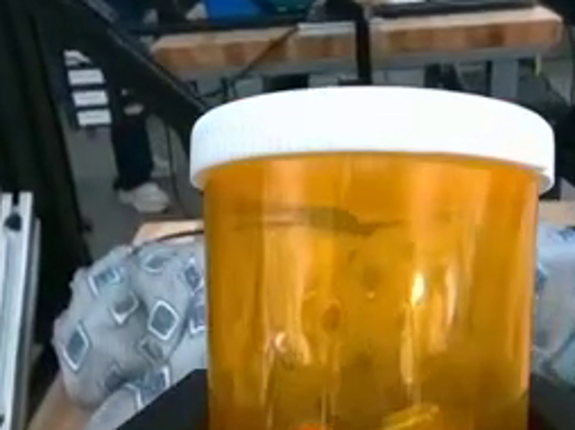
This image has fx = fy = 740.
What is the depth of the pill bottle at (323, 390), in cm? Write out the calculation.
Real size ~ 3.8 cm
Opposite edges: (209, 390), (528, 390)
Apparent size = 528 - 209 = 319 px
Distance from the camera = focal length * real size / apparent size = 740 * 3.8 / 319 = 8.8 cm
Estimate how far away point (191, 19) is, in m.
1.53
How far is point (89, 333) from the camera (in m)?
0.36
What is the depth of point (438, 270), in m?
0.08
